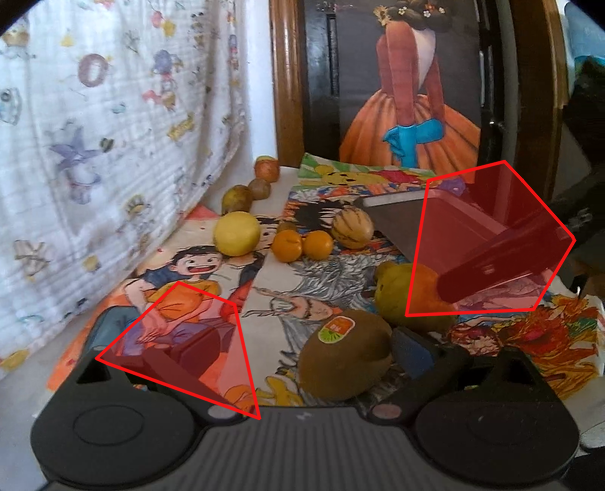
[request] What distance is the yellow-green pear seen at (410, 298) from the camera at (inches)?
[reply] That's 7.5 in.
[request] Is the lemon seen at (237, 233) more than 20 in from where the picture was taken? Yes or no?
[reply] No.
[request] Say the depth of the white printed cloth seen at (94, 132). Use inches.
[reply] Roughly 6.8 in.
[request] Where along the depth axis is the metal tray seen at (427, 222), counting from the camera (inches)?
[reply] That's 16.0 in.
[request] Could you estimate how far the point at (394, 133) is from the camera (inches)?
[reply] Its depth is about 35.4 in.
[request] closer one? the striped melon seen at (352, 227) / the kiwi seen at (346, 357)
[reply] The kiwi is in front.
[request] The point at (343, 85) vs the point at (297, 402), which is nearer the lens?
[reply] The point at (297, 402) is nearer.
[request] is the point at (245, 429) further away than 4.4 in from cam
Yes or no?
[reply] No.
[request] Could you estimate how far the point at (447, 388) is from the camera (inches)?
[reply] Roughly 2.7 in.
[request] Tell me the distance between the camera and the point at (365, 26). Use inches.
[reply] 27.3 in from the camera.
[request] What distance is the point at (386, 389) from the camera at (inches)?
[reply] Approximately 6.3 in.
